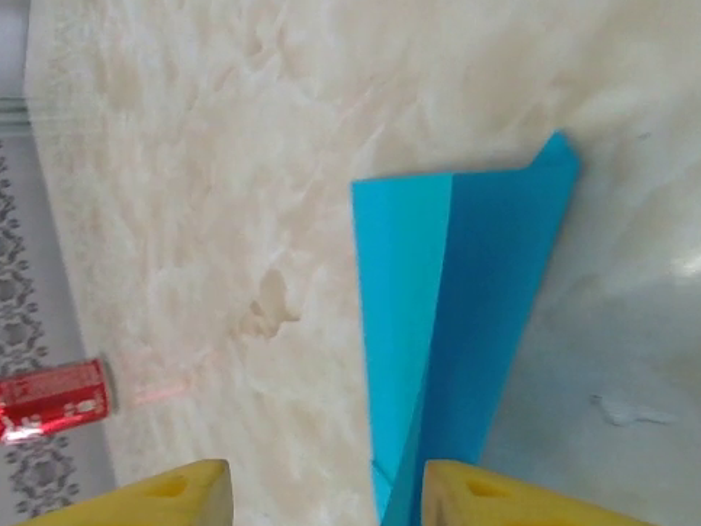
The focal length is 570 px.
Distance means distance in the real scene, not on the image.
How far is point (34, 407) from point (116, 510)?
53.8 cm

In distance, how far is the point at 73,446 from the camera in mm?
694

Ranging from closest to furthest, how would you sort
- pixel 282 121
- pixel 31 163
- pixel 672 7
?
pixel 672 7 < pixel 282 121 < pixel 31 163

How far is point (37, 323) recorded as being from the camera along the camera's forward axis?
718 millimetres

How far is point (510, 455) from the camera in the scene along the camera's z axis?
0.16m

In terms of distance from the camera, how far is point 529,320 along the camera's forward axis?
14.5 cm

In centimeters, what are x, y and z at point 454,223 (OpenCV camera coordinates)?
(2.3, -0.9, 12.9)

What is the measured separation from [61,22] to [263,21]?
0.37 m

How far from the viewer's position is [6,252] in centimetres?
72.8

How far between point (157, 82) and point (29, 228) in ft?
1.75

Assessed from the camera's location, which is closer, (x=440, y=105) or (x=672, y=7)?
(x=672, y=7)

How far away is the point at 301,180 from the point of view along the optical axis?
8.66 inches

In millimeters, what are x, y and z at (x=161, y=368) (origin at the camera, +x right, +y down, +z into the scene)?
(-141, 79, 420)

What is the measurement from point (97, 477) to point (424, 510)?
725mm

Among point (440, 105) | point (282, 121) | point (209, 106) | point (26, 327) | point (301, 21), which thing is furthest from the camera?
point (26, 327)

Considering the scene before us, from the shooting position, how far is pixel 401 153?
172 mm

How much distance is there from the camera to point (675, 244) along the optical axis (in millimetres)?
114

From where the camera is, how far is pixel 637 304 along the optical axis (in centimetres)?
12.2

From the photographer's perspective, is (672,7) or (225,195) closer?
(672,7)

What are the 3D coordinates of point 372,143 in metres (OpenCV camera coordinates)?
(0.007, -0.038, 0.183)

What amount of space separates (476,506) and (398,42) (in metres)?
0.13

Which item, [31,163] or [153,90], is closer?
[153,90]

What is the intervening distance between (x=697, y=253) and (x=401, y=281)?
0.268 feet
